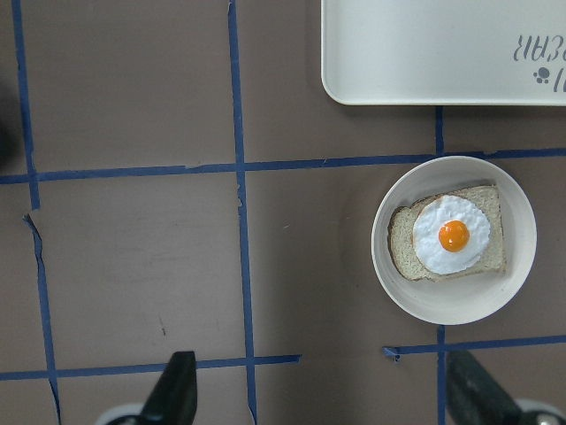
Aim at the bread seen at <484, 197> image vertical direction = Up.
left or right the plate seen at <461, 300> = Right.
the plate seen at <461, 300> camera distance = 0.503 m.
the bread seen at <484, 197> left-right relation to gripper = Right.
